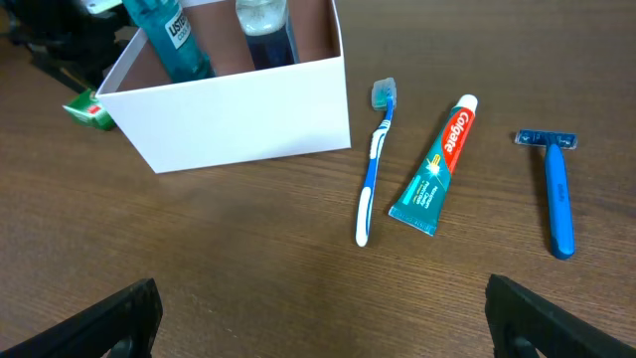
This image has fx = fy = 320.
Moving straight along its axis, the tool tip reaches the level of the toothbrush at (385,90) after 260 millimeters.
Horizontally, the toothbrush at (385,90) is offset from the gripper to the right.
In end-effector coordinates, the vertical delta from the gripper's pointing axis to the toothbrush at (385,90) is 16 millimeters up.
